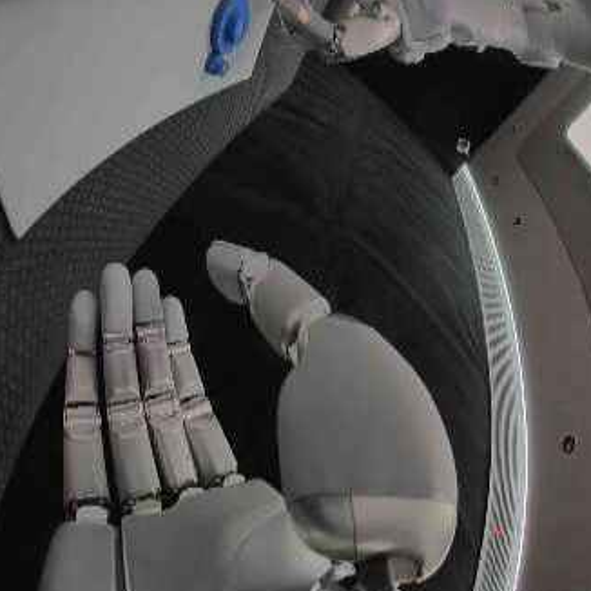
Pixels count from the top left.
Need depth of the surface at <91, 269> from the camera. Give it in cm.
Around 19 cm.
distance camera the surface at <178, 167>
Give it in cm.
Roughly 30 cm.
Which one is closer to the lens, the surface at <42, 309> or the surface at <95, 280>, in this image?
The surface at <42, 309> is nearer the lens.
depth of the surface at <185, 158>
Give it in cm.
Somewhere near 30 cm.
